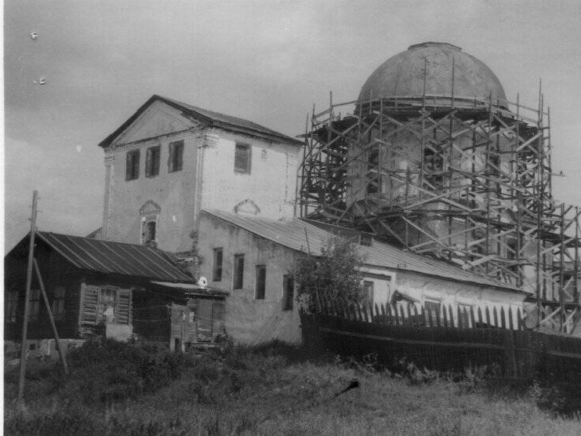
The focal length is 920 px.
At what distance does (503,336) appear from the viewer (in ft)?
67.8

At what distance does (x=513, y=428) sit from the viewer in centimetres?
1664

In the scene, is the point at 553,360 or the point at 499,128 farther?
the point at 499,128

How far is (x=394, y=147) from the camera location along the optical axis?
39.9 meters

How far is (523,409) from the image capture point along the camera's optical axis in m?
18.6

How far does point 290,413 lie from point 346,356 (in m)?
6.08

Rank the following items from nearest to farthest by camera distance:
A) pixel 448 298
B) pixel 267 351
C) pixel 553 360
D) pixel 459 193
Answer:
pixel 553 360 < pixel 267 351 < pixel 448 298 < pixel 459 193

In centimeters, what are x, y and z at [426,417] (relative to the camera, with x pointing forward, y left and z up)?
(1801, -265, -389)

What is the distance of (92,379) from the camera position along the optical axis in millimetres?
23349

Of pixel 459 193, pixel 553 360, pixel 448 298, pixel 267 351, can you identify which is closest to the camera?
pixel 553 360

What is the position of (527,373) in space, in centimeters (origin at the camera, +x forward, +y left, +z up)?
(1993, -512, -336)

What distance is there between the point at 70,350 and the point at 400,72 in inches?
800

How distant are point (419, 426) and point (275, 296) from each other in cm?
1289

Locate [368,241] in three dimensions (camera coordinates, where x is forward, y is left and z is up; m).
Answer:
(34.73, -2.95, -0.90)

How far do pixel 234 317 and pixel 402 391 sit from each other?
414 inches

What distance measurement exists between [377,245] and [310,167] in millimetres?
8073

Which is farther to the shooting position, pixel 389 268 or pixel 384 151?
pixel 384 151

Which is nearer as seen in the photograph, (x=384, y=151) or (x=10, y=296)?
(x=10, y=296)

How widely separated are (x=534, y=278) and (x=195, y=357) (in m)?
20.2

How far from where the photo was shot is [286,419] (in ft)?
58.1

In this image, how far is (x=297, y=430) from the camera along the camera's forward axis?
15.9 meters

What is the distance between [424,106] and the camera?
38367mm

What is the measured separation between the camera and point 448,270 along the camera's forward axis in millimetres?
34583
